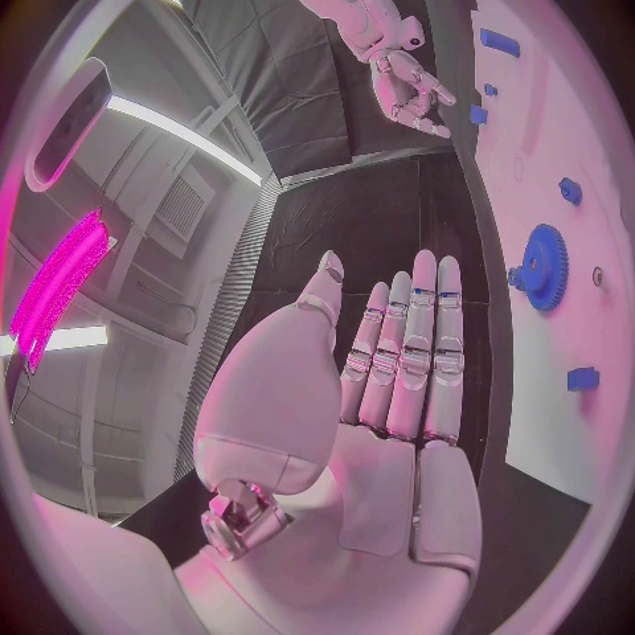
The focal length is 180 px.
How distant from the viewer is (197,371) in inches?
49.65

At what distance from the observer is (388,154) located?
958mm

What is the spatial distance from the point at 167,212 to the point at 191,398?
1523 millimetres

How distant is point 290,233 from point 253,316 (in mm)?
501

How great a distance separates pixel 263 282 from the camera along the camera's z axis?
1.12 metres

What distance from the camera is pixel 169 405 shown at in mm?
1241

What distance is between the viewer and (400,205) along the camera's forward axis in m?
0.79

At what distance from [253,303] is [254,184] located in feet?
4.50

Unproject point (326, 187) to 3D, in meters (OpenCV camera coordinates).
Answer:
(0.033, -0.726, 1.118)

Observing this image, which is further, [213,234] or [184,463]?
[213,234]

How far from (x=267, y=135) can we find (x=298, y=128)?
239mm

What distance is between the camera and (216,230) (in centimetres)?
176.1

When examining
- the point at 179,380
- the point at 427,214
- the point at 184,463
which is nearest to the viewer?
the point at 427,214

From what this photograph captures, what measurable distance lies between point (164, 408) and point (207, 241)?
145.3cm

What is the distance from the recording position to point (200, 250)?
5.491ft

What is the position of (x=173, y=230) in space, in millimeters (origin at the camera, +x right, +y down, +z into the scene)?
(-1571, -751, 1461)

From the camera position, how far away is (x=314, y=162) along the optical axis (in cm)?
111.9

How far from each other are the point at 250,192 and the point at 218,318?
1253 millimetres

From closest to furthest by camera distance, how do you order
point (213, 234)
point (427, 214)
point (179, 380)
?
point (427, 214)
point (179, 380)
point (213, 234)

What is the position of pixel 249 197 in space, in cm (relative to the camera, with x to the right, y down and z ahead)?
(-80.4, -108.5, 175.7)

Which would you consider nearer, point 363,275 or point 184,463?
point 363,275

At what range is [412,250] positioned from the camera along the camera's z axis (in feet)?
2.29

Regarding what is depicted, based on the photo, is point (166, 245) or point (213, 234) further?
point (213, 234)
